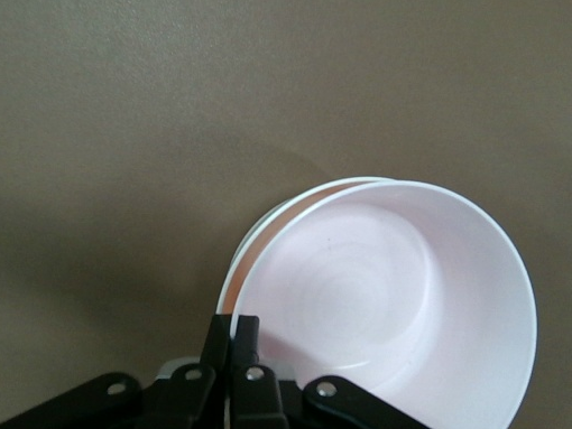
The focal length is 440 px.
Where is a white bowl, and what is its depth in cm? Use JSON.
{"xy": [390, 287], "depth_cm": 18.5}
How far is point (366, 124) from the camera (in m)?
0.214
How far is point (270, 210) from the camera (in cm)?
20.7
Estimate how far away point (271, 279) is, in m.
0.177
